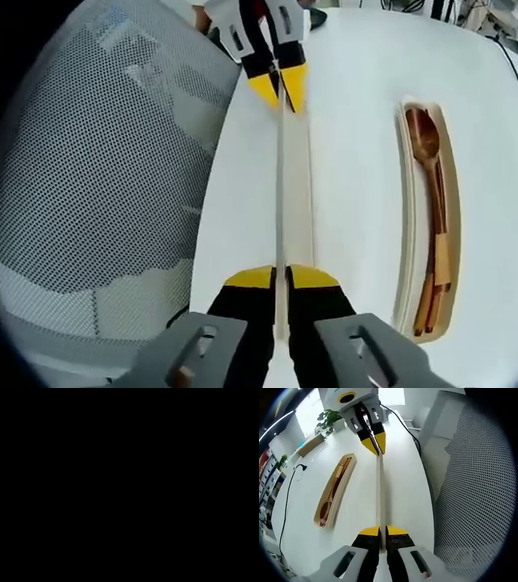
In this photo, of the white table at (353, 162) and the long thin pale wooden lid at (292, 191), the one closer to the camera is the long thin pale wooden lid.
The z-distance from the camera to the dark wooden spoon at (424, 141) is 143 millimetres.
Of the open wooden cutlery case at (411, 229) and the spot at pixel (220, 234), the camera is farther from the spot at pixel (220, 234).
The depth of the spot at pixel (230, 68) is 262 millimetres.
The distance from the dark wooden spoon at (424, 141) to the open wooden cutlery case at (411, 229) is 87 millimetres.
In camera coordinates, the spot at pixel (292, 272) has a depth of 98 millimetres.
